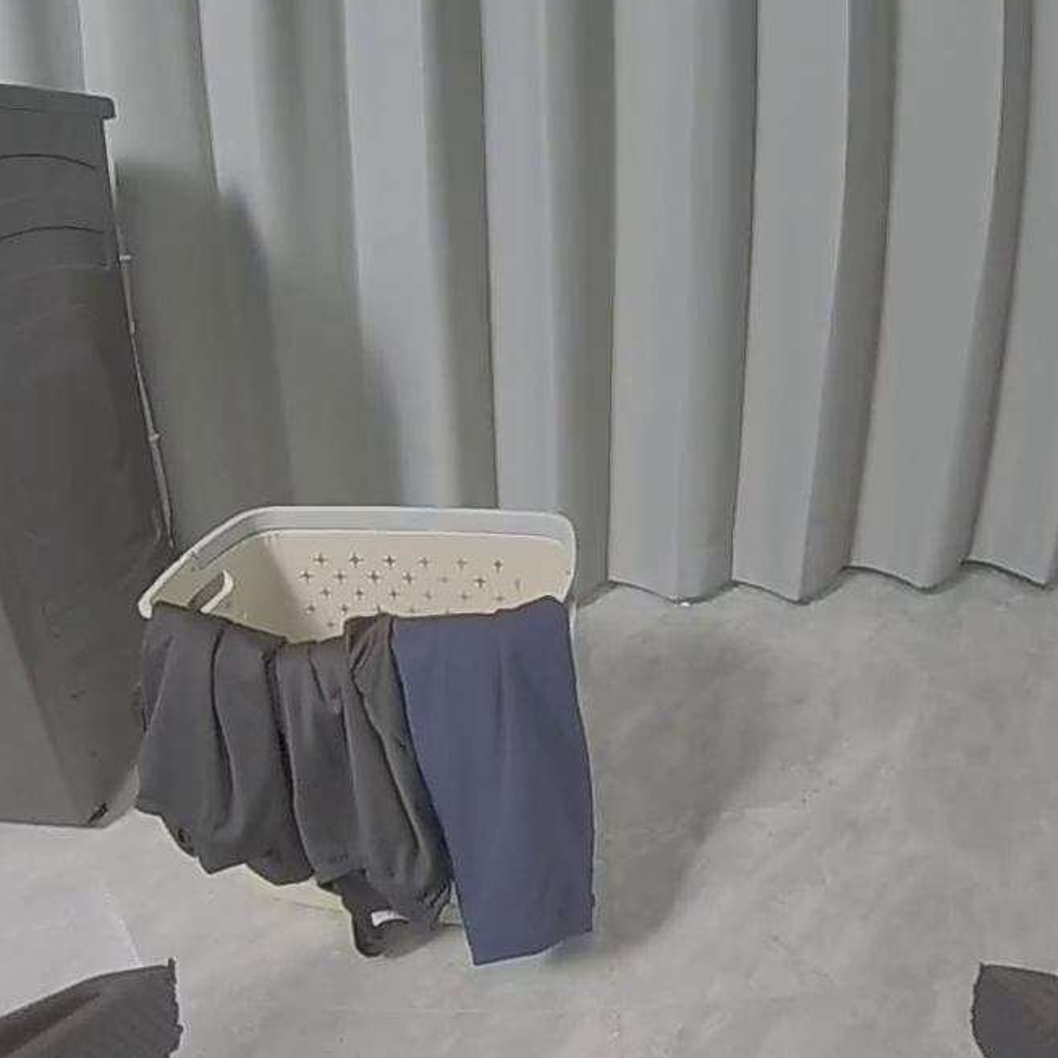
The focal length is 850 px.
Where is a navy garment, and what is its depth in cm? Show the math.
Pixel: (495, 723)
Edges: (428, 792), (589, 768)
Size in pixels = √((589 − 428)² + (792 − 768)²) = 163 px
Physical size ≈ 12.8 cm
Distance = focal length × physical size ÷ size in pixels = 850 × 12.8 ÷ 163 = 66.7 cm
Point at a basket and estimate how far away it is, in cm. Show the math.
Pixel: (290, 568)
Edges: (162, 573), (575, 573)
Size in pixels = 575 − 162 = 413 px
Physical size ≈ 40.7 cm
Distance = focal length × physical size ÷ size in pixels = 850 × 40.7 ÷ 413 = 83.8 cm
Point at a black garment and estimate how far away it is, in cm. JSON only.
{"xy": [280, 757], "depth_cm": 65.4}
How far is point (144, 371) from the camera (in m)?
1.185
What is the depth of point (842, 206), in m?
1.113
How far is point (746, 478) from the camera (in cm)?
135.2
